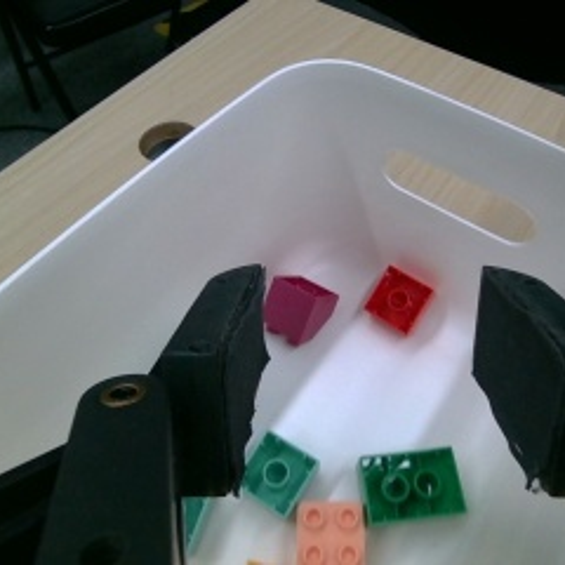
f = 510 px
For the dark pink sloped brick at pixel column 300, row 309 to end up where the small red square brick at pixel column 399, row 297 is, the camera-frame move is 2.3 in to the right, 0.3 in up and 0.3 in forward.
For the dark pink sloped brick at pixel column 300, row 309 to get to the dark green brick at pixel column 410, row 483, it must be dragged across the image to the right.
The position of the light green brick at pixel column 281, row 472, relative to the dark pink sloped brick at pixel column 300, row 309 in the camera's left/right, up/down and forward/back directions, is 0.3 in to the left, 3.1 in down and 1.8 in back.
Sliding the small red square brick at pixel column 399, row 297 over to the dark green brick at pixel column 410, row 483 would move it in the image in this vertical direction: down.
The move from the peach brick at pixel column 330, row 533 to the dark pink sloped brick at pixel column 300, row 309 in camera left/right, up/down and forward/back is 0.7 in to the left, 4.0 in up and 2.4 in forward.
